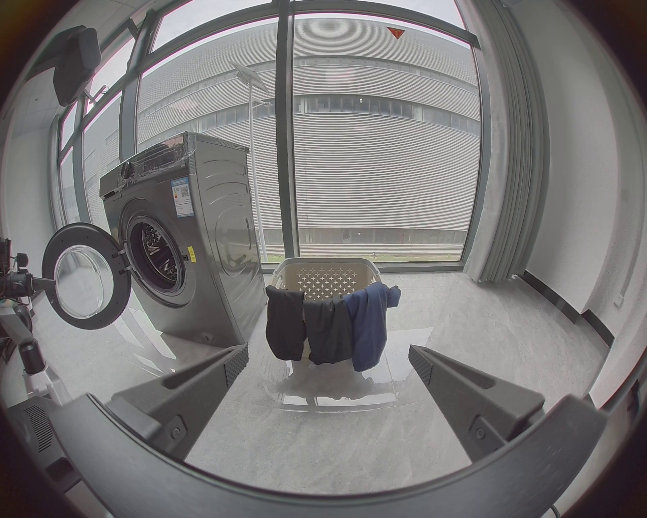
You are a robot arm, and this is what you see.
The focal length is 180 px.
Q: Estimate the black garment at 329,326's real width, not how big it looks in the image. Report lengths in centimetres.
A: Around 14 cm.
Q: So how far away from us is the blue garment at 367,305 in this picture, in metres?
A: Around 0.49 m.
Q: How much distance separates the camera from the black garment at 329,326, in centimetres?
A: Around 51 cm.
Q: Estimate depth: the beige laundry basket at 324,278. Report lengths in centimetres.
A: Around 77 cm.
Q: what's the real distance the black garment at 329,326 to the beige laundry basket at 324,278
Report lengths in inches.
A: Around 11 in.
